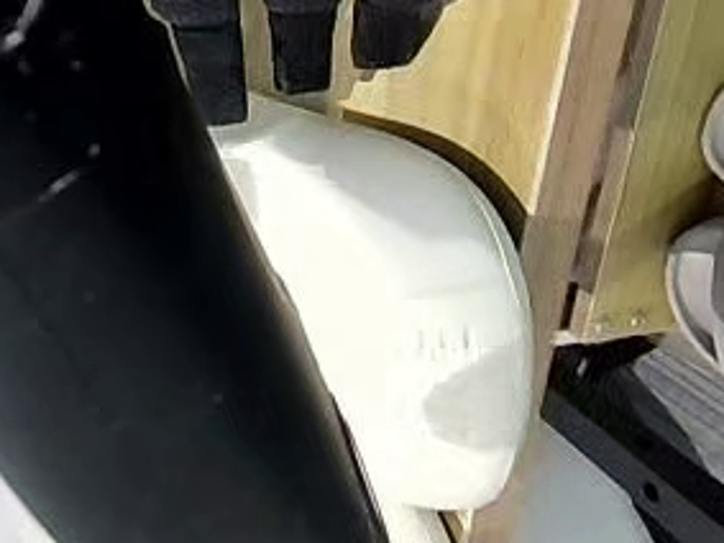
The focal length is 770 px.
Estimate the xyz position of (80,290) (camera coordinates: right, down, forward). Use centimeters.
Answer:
(-2.3, 0.2, 6.2)

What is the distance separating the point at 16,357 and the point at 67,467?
0.015m

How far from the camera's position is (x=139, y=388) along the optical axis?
69 millimetres

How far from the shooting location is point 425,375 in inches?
6.58

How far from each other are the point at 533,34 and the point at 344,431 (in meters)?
0.100

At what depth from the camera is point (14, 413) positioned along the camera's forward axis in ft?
0.219

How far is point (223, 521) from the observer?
8.3 centimetres

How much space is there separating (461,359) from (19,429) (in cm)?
10.7

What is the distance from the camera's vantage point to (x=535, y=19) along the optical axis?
0.160 metres

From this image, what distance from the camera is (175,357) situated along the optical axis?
6.9 cm

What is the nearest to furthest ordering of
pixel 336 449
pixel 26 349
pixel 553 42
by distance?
pixel 26 349, pixel 336 449, pixel 553 42

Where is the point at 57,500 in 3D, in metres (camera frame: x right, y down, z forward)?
(-0.030, 0.023, 0.075)

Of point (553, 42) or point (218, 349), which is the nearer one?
point (218, 349)

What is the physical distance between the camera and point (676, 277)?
51.1 cm

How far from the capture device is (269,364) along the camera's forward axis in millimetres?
79

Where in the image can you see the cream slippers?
(415, 283)

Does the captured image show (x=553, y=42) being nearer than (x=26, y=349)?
No
